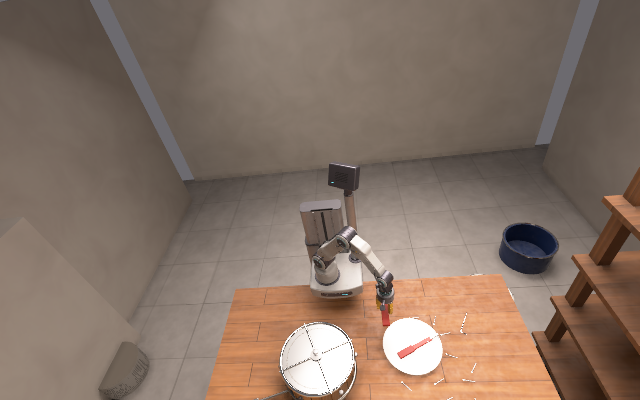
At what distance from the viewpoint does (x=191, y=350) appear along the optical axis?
8.865ft

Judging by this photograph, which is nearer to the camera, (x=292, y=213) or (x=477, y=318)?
(x=477, y=318)

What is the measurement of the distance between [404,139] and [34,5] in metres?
3.68

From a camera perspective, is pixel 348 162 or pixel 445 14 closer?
pixel 445 14

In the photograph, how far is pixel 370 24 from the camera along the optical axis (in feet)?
10.91

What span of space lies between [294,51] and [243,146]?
1405 millimetres

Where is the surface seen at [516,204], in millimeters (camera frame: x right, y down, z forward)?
(2078, 48, 3436)

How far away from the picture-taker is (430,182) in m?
3.92

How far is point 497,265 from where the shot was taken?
2901 millimetres

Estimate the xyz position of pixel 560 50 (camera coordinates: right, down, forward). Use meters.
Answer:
(2.528, -1.571, 3.416)

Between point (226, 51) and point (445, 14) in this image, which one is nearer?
point (445, 14)

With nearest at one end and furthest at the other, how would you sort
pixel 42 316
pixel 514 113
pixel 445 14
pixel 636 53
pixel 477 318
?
pixel 477 318 < pixel 42 316 < pixel 636 53 < pixel 445 14 < pixel 514 113

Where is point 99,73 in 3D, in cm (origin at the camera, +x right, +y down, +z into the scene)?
(-198.1, -113.7, 292.0)

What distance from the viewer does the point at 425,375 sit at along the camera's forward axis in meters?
1.62

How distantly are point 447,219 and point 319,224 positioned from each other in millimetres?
2005

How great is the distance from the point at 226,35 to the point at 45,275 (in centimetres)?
272.1

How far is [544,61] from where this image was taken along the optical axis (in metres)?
3.49

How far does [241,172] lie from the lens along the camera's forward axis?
15.033 feet

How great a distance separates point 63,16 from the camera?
2597mm

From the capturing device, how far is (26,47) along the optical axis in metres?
2.27

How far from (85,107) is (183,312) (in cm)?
197.0

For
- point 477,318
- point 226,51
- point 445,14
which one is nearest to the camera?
point 477,318

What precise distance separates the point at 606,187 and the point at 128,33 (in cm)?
488.6
